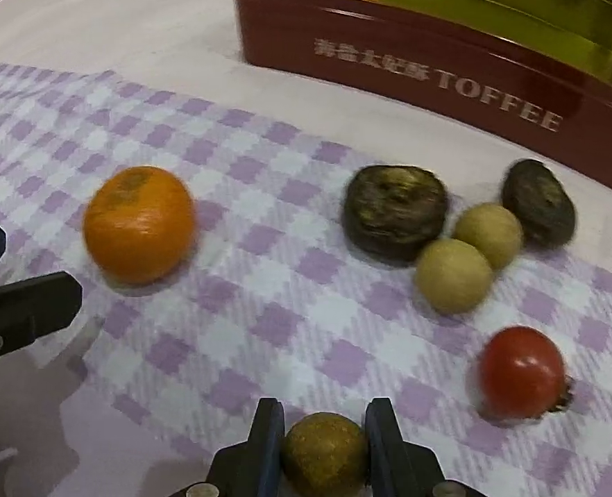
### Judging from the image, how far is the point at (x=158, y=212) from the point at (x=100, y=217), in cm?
2.0 centimetres

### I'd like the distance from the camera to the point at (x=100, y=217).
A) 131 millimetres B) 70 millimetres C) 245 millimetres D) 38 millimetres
A

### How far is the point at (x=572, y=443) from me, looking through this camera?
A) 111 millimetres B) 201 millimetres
A

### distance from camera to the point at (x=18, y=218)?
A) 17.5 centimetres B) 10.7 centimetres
A

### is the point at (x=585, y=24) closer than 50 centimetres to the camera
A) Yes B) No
A

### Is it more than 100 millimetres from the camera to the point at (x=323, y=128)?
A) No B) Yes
B

